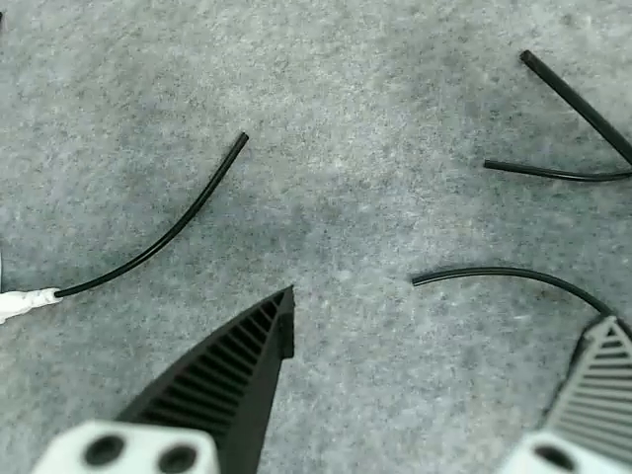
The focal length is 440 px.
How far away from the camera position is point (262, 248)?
211 mm

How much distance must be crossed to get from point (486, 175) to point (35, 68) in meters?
0.253

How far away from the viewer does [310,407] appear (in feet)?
0.638

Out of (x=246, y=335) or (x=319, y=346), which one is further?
(x=319, y=346)

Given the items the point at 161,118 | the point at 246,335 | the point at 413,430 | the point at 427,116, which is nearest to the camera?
the point at 246,335

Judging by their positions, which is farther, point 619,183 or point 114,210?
point 114,210

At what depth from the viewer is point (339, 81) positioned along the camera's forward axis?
0.725 feet

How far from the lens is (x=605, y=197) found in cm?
19.0

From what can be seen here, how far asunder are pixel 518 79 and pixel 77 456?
21.7cm

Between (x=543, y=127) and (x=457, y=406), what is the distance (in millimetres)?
127

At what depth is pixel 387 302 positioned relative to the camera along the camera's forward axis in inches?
7.73

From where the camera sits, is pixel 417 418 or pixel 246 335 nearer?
pixel 246 335

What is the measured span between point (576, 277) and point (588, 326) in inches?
0.78

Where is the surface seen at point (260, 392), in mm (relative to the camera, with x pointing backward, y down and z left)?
(-100, 35, 12)

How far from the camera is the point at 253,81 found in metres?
0.229

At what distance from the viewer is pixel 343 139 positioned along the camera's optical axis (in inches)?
8.46

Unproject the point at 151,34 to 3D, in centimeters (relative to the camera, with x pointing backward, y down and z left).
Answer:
(-24.5, -11.1, 9.0)

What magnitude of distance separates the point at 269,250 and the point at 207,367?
11.6cm

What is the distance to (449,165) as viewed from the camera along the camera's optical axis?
8.04 inches

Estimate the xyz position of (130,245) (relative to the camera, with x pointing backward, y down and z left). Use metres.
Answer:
(-0.224, 0.004, 0.092)

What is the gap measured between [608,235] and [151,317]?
0.679 ft

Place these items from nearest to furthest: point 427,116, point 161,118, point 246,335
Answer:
point 246,335 < point 427,116 < point 161,118

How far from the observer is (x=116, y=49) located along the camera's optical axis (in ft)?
0.812
